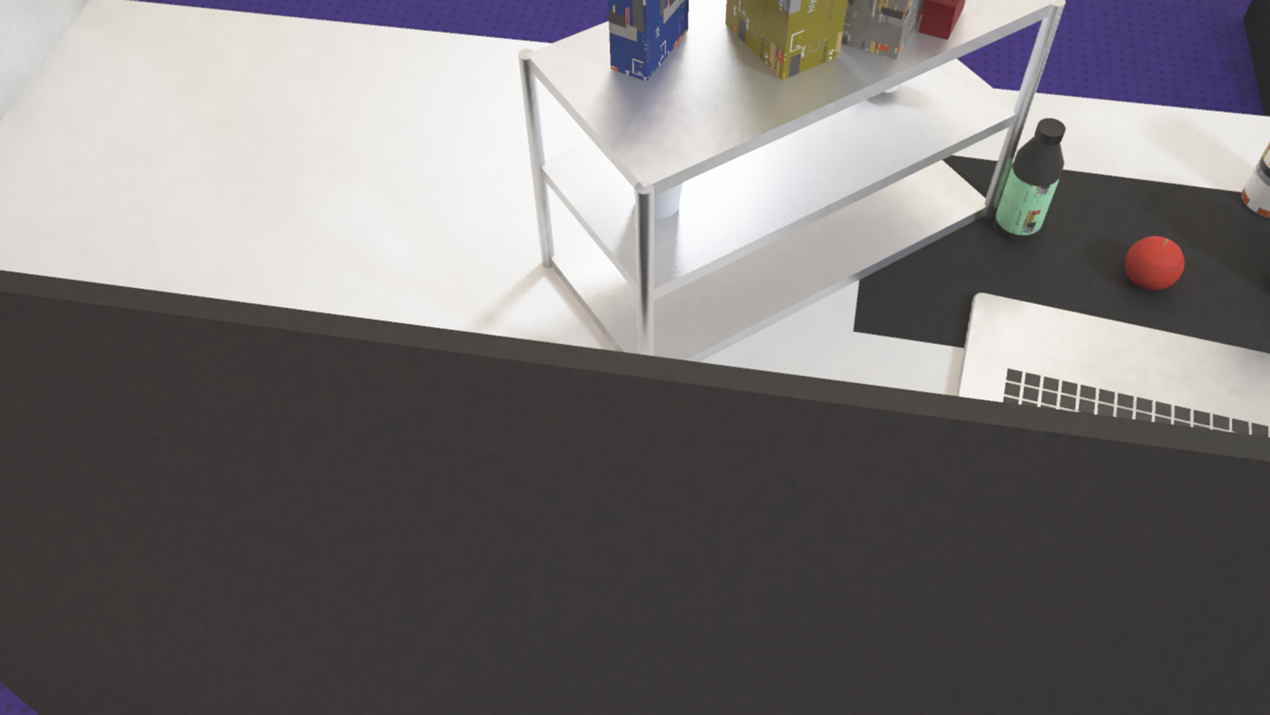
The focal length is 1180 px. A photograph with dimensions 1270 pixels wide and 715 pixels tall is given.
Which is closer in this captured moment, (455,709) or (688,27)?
(688,27)

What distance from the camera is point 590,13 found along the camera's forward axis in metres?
3.086

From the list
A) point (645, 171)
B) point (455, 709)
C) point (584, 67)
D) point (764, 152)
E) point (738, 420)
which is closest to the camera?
point (738, 420)

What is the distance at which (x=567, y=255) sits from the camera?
135.4 centimetres

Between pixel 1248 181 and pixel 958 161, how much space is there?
0.336m

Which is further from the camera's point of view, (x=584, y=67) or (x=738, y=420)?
(x=584, y=67)

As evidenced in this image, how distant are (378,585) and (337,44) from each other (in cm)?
79.6

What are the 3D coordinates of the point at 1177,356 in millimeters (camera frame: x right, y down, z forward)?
(582, -1, 1260)

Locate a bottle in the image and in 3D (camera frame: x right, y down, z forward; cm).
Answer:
(1031, 183), at (44.0, -19.2, 130.2)

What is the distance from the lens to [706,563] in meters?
1.039

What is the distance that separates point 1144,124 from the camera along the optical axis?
1.497 m

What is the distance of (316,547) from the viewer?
45.51 inches

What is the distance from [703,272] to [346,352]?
0.411 metres

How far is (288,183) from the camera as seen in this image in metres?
1.454

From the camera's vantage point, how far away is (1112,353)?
4.146 feet

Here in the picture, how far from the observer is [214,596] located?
4.283 feet

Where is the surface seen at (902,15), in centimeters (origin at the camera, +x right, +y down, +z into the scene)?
(24.5, -31.3, 107.7)

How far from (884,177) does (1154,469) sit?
0.497 meters
